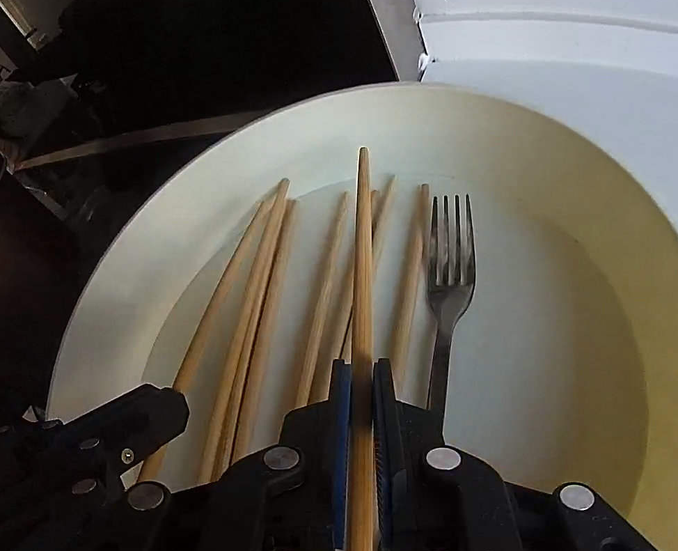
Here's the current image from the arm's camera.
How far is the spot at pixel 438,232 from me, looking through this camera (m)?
0.198
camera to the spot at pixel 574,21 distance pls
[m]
0.244
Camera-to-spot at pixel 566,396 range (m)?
0.148
